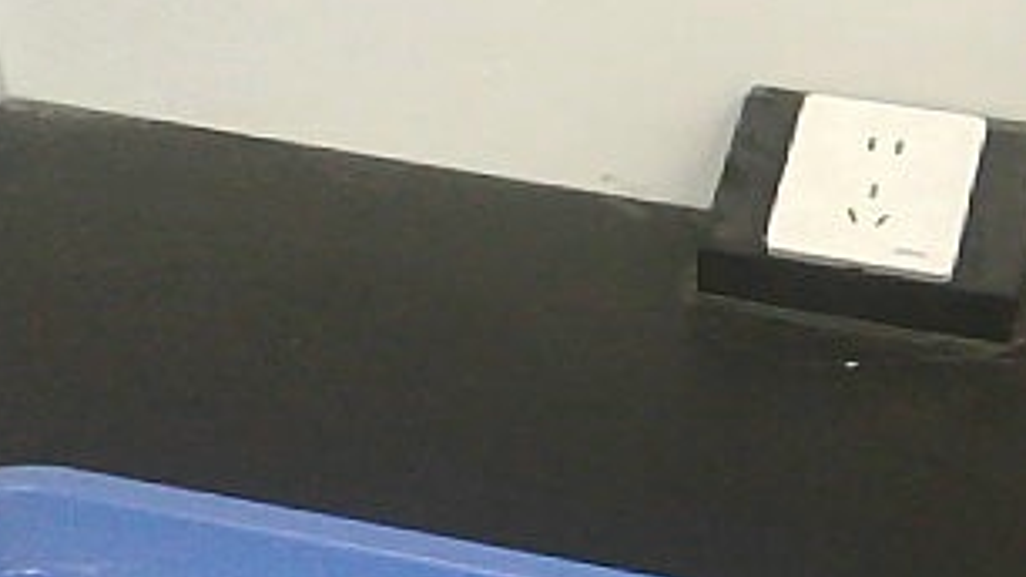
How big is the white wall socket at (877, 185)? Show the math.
Physical span ≈ 8.6 cm
Opposite edges: (782, 171), (971, 200)
Apparent span = √((971 - 782)² + (200 - 171)²) = 191 px
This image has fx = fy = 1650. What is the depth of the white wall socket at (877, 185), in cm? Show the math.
Distance = focal length · physical span / apparent span = 1650 · 8.6 / 191 = 74.3 cm
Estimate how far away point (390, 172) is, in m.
0.853
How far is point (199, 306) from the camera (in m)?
0.727
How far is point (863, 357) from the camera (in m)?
0.715
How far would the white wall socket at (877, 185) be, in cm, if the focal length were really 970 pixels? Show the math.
Distance = focal length · physical span / apparent span = 970 · 8.6 / 191 = 43.7 cm
